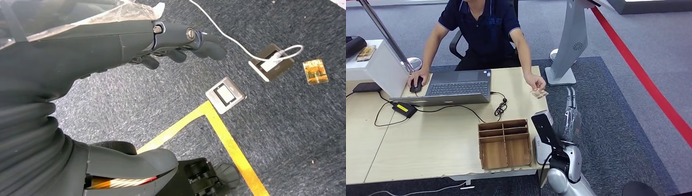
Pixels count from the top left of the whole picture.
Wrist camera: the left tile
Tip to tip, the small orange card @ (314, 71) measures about 90 millimetres.
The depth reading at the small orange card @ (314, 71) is 612 millimetres.
